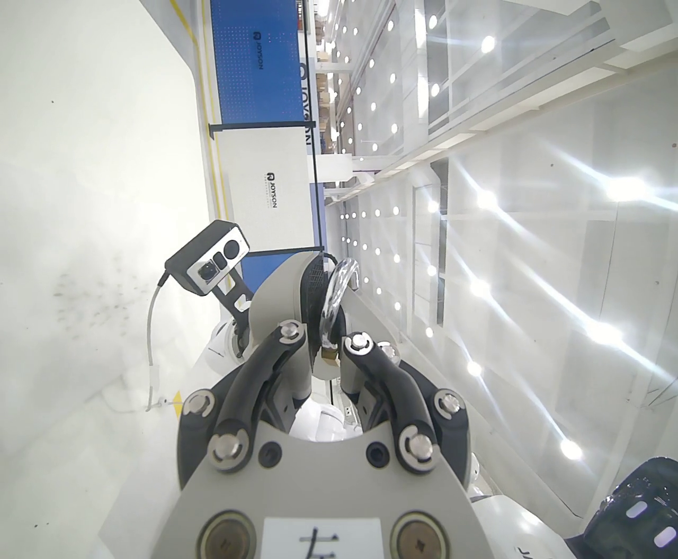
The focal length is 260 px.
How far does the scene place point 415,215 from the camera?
18.045ft

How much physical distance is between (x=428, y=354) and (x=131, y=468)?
6342mm

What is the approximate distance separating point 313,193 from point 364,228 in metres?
4.61

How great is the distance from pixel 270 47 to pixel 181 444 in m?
3.35

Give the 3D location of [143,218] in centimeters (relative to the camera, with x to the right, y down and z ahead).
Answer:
(-24.8, -8.2, 32.7)

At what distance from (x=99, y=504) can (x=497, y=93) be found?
4.91 metres

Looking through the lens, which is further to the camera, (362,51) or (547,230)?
(362,51)

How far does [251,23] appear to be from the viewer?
230.2 cm

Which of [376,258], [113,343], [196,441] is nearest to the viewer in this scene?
[196,441]

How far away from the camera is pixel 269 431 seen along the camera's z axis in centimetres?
6.5

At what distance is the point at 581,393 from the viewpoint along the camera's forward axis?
309.5 cm

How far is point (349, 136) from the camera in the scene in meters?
6.45

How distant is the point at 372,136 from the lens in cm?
598.2

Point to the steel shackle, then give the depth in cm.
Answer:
(339, 293), 11.4 cm

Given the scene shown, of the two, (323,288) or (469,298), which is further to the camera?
(469,298)

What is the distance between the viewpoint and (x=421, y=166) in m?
5.08

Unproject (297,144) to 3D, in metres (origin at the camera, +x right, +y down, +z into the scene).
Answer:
(-0.346, -1.457, 2.688)

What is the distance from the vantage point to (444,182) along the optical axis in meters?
4.74
